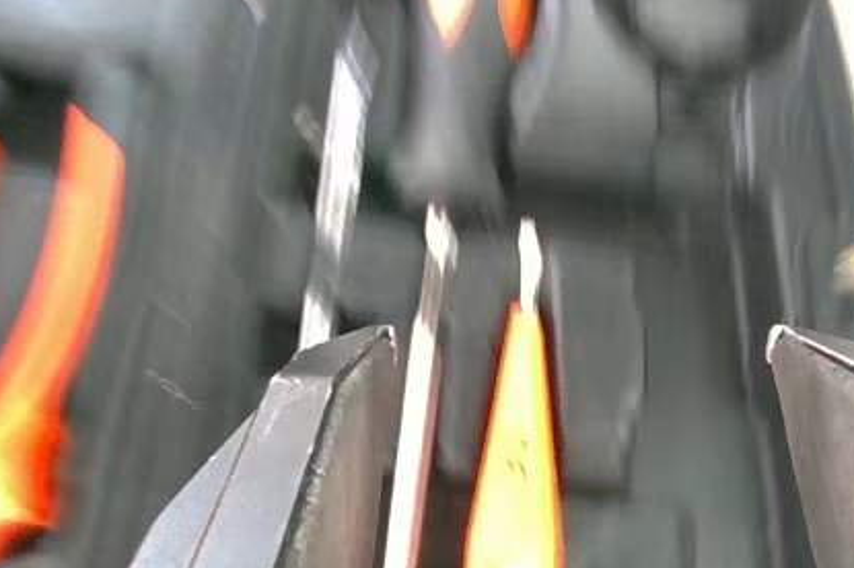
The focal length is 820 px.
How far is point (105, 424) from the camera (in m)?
0.15
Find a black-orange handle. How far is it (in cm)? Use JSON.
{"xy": [472, 3], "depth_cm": 19.3}
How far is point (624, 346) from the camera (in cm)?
17.3
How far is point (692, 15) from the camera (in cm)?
21.1
